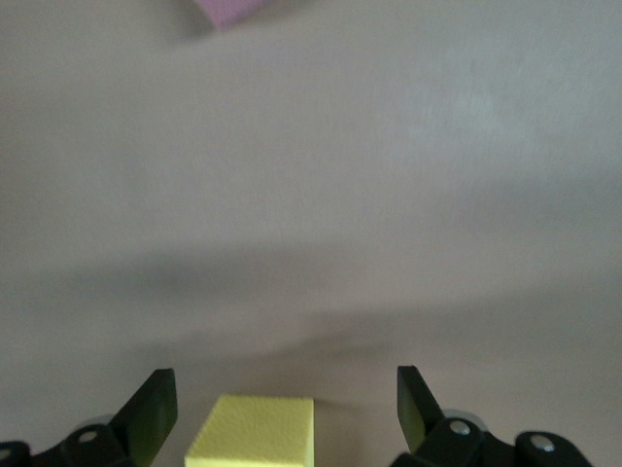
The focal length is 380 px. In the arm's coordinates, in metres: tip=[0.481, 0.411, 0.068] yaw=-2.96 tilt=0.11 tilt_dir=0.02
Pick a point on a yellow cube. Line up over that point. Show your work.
Yellow cube: at (253, 431)
Going straight down, the gripper lands at: (307, 320)
Error right in the image ≈ -0.025 m
Error up in the image ≈ -0.047 m
Image right, in the arm's axes = (cos(yaw), sin(yaw)) = (cos(-2.96), sin(-2.96)) = (-0.984, -0.181)
Image up, in the arm's axes = (-sin(yaw), cos(yaw)) = (0.181, -0.984)
Move = error right × image right + error up × image up = -0.025 × (-0.984, -0.181) + (-0.047) × (0.181, -0.984) = (0.016, 0.051) m
Goal = tip + move = (0.481, 0.411) + (0.016, 0.051) = (0.497, 0.462) m
Length of the move = √(0.016² + 0.051²) = 0.053 m
Lined up before moving (within 0.02 m)? 0.053 ≥ 0.02, so no
